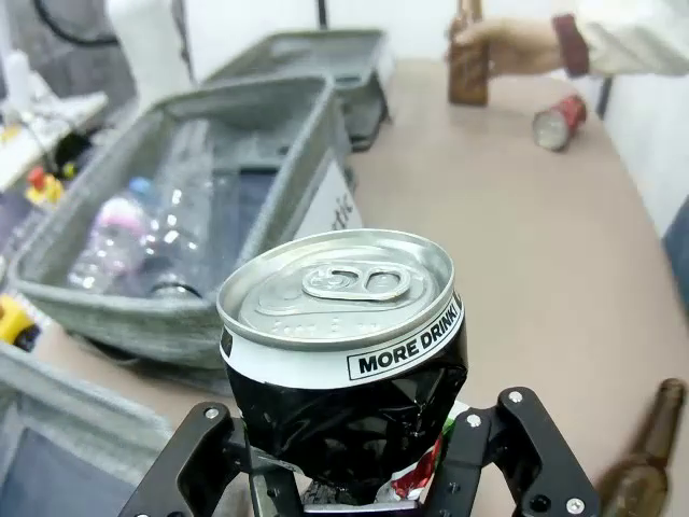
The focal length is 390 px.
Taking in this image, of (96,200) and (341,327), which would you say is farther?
(96,200)

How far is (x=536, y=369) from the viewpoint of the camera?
9.94 inches

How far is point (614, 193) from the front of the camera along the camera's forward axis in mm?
387

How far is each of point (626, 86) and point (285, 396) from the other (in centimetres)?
130.6

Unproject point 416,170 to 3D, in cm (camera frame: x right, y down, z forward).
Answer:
(7.9, -10.7, 42.8)

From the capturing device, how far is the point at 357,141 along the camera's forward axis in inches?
18.22

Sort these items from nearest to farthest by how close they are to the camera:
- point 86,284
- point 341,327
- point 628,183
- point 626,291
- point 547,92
point 341,327
point 86,284
point 626,291
point 628,183
point 547,92

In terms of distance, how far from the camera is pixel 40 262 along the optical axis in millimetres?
254

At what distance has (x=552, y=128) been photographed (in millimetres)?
441

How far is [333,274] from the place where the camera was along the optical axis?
0.349 ft

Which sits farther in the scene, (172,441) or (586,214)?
(586,214)

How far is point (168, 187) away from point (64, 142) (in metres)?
0.78

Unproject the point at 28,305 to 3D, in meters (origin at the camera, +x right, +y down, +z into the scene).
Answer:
(-0.543, 0.068, 0.516)

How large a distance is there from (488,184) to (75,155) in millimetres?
966

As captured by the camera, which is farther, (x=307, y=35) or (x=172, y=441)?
(x=307, y=35)

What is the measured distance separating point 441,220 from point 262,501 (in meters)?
0.32

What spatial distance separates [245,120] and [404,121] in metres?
0.22

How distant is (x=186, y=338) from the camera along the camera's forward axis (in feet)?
0.66

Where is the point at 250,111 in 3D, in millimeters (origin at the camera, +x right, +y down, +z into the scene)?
(-106, -172, 407)

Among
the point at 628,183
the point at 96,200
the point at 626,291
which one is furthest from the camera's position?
the point at 628,183

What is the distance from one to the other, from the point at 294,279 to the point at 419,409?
0.156ft

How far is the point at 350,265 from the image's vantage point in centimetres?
10.9

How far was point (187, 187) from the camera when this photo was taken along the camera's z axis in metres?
0.31
